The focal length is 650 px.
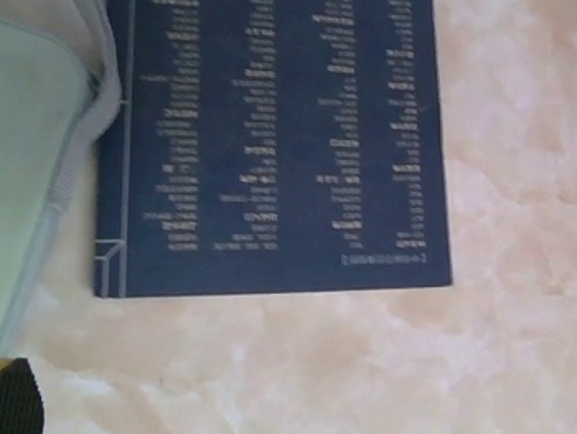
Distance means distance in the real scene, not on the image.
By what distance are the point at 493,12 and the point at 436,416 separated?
18.7cm

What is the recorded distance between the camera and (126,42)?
236 mm

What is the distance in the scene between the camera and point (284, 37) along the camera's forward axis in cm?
24.9

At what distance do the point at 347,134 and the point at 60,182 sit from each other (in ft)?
0.345

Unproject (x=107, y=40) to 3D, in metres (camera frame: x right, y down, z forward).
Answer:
(-0.059, -0.058, 0.215)

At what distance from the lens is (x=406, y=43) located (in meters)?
0.260

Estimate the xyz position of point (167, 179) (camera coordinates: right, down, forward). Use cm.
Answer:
(-4.2, -1.4, 23.2)

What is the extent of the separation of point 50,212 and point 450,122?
17.1 centimetres

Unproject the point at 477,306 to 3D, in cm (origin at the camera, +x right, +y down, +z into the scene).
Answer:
(8.1, 3.8, 27.5)

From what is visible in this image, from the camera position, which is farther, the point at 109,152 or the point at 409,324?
the point at 409,324

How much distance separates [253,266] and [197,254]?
0.020 meters

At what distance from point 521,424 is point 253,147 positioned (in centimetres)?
16.3

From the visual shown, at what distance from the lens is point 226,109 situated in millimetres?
240

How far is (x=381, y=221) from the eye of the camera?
9.82 inches

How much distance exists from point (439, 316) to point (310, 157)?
0.087m

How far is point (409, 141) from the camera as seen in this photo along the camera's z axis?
10.07 inches

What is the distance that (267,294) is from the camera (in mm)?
249

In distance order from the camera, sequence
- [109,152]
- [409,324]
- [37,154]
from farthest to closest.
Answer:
1. [409,324]
2. [109,152]
3. [37,154]

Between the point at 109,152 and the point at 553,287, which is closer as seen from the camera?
the point at 109,152

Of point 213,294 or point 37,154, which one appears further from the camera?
point 213,294

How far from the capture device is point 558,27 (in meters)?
0.311

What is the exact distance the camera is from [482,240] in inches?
11.03

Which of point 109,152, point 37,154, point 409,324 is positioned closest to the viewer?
point 37,154
